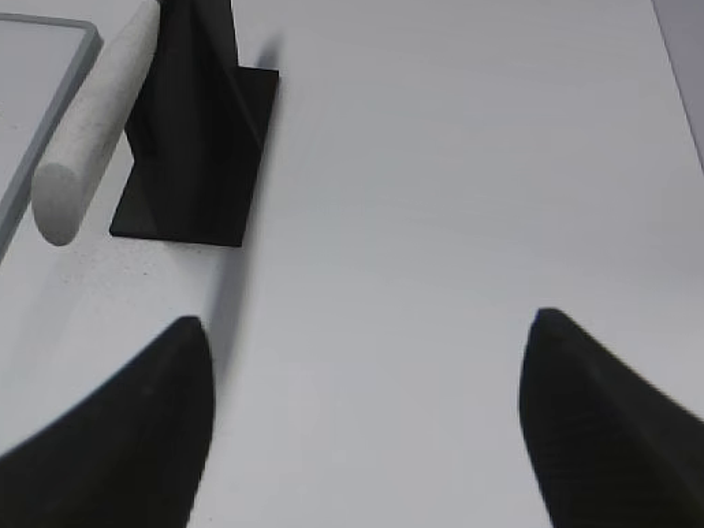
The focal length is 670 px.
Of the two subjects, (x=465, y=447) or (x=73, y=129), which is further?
(x=465, y=447)

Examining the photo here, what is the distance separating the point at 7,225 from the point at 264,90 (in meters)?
0.18

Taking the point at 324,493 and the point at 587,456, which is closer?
the point at 587,456

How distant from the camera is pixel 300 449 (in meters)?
0.34

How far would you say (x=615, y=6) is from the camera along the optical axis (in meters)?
0.54

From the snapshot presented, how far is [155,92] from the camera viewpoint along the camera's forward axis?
1.017 feet

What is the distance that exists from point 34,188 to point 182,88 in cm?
12.5

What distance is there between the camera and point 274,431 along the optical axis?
13.49 inches

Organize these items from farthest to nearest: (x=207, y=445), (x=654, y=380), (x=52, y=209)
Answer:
(x=654, y=380) → (x=52, y=209) → (x=207, y=445)

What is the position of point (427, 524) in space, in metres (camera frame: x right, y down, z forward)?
(0.035, 0.122, 0.321)

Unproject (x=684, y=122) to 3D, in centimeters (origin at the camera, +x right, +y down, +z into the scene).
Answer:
(23.8, -10.2, 47.1)

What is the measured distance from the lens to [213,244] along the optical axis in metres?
0.40

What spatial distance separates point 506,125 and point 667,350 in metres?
0.18

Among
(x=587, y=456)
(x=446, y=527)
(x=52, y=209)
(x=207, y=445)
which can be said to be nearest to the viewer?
(x=587, y=456)

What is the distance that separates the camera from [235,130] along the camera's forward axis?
1.390ft

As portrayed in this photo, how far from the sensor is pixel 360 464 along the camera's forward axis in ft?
1.10

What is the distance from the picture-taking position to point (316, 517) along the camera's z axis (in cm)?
32.2

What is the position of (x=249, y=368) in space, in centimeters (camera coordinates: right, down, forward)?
(-5.4, 5.5, 36.0)

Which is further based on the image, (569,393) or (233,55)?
(233,55)

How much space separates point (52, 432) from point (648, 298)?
0.37m

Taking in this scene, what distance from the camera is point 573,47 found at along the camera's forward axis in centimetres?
51.1

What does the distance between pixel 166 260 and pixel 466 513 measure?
0.21m

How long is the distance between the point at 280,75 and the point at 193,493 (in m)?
0.41
